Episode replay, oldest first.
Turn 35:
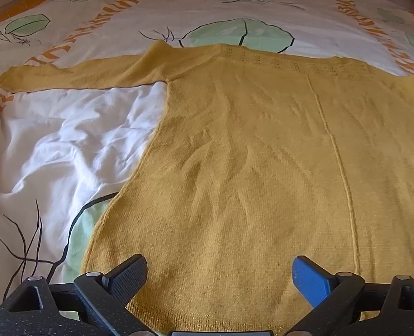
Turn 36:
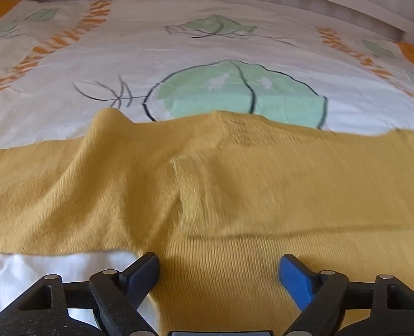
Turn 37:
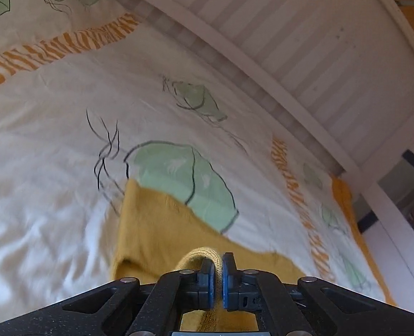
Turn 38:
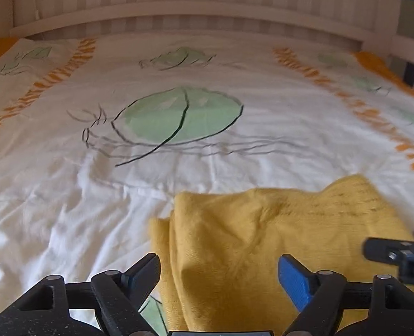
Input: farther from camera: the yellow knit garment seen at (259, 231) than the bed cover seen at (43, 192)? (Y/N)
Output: N.
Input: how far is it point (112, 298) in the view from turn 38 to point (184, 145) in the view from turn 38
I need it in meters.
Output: Roughly 0.32m.
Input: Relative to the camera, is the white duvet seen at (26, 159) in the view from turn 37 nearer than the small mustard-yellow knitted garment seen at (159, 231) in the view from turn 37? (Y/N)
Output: Y.
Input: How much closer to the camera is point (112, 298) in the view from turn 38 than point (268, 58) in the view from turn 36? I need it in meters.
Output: 0.42m.
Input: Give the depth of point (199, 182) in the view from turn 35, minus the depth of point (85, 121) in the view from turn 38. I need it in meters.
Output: -0.21m.
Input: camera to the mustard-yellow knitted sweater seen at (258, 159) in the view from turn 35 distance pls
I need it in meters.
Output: Roughly 0.27m.
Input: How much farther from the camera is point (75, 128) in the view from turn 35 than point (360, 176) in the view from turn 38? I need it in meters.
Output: 0.07m.
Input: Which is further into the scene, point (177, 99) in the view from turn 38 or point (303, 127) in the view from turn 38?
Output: Point (177, 99) in the view from turn 38.
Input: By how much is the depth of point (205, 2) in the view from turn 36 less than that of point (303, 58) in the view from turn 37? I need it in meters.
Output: 0.27m.
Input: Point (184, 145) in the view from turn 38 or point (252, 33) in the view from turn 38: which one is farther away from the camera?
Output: Point (252, 33) in the view from turn 38.
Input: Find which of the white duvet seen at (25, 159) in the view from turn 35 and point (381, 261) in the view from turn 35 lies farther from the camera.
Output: The white duvet seen at (25, 159) in the view from turn 35.
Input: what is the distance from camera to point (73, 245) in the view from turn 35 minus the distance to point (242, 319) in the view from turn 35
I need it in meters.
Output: Roughly 0.05m.
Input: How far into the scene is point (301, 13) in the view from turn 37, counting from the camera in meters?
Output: Roughly 1.05m.
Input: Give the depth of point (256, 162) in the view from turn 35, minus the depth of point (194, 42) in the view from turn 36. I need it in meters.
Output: -0.30m.
